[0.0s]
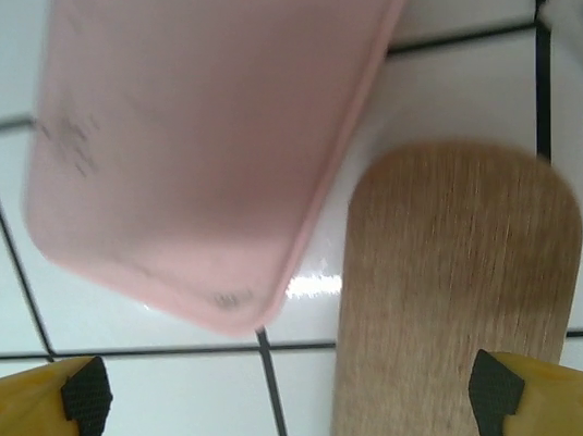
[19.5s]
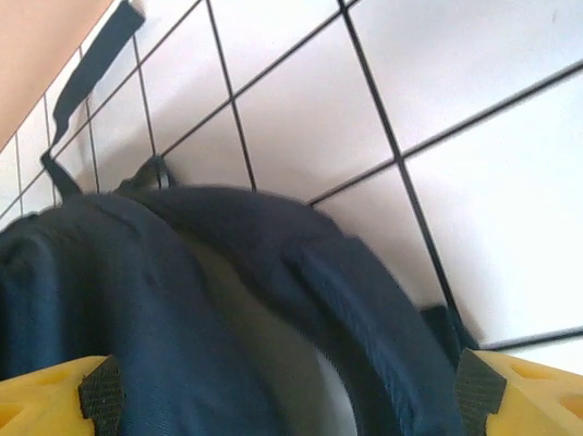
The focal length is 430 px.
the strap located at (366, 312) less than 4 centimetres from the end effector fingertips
no

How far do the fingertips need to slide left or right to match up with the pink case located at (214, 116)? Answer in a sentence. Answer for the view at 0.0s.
That's 2.1 centimetres to the left.

